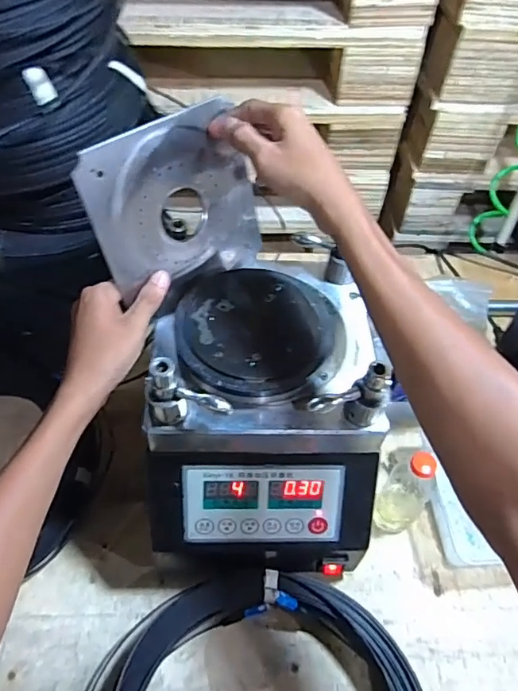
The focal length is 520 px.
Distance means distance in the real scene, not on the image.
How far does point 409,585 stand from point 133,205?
0.520 m

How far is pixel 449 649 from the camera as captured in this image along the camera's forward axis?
0.574 m

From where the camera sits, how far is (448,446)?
0.339m

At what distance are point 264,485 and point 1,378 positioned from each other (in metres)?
0.487

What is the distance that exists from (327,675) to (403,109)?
0.816 metres

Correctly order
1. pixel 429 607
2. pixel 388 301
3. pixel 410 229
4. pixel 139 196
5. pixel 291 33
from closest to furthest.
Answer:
pixel 388 301 < pixel 139 196 < pixel 429 607 < pixel 291 33 < pixel 410 229

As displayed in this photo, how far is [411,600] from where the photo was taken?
23.69 inches

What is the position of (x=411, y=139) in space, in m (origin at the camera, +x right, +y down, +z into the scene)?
(0.286, -0.387, 0.982)

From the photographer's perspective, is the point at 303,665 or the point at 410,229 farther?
the point at 410,229

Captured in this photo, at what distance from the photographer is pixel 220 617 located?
57.1cm

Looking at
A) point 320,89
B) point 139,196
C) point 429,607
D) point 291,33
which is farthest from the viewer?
point 320,89

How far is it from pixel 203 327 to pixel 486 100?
0.687 metres

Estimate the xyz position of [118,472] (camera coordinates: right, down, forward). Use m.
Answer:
(-0.169, 0.154, 0.630)

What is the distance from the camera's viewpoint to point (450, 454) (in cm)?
33.9

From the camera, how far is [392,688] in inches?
20.05

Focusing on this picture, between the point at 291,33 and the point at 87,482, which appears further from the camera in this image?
the point at 291,33

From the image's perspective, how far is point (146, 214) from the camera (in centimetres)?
47.6

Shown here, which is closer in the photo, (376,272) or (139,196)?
(376,272)

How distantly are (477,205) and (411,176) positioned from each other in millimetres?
196

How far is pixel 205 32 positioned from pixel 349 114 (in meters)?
0.256

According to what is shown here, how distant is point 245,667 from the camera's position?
0.553m

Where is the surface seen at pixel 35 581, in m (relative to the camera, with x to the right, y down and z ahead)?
(-0.253, 0.267, 0.590)

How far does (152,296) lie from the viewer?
489mm
